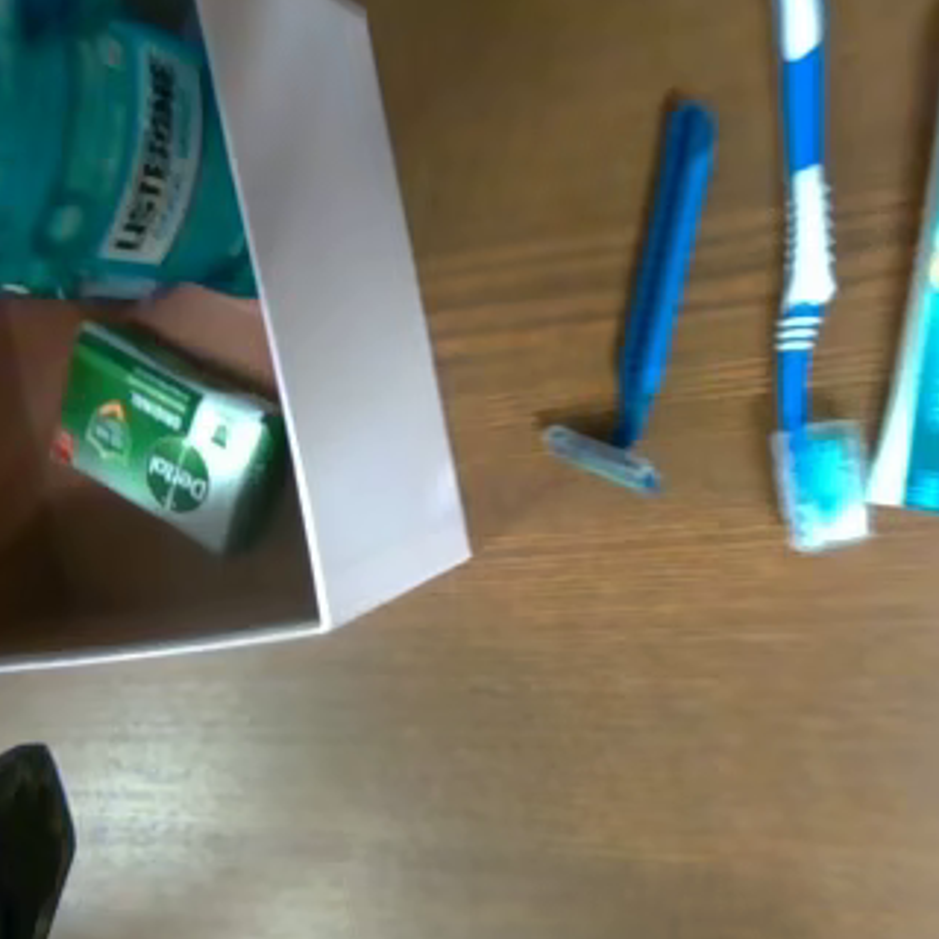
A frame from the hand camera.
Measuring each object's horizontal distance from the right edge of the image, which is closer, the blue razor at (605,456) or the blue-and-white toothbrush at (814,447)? The blue-and-white toothbrush
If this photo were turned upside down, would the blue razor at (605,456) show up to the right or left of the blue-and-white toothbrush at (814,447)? Right
